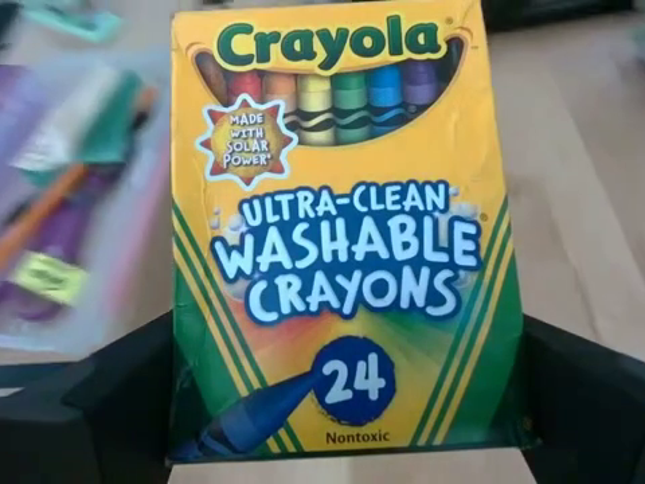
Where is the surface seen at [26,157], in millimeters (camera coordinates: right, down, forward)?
(-201, -57, 283)

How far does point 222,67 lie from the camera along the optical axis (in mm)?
94

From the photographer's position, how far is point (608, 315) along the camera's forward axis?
1.094 feet

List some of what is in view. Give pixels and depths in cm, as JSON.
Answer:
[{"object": "carton", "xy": [337, 230], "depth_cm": 8.8}]

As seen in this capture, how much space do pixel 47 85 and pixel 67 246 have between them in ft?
0.48

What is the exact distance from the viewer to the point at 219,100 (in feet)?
0.30

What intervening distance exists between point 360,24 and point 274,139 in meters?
0.03

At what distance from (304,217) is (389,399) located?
38 millimetres

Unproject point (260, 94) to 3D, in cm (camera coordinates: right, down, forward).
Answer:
(-1.3, -3.1, 9.3)

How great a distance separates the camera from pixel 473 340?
84 mm

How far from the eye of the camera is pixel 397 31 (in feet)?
0.32

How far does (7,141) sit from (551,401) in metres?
0.35

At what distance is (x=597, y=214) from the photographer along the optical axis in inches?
14.83

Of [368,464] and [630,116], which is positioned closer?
[368,464]

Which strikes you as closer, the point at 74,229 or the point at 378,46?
the point at 378,46

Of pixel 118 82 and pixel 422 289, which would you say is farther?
pixel 118 82

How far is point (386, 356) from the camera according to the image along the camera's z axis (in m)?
0.08

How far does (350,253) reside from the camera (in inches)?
3.41
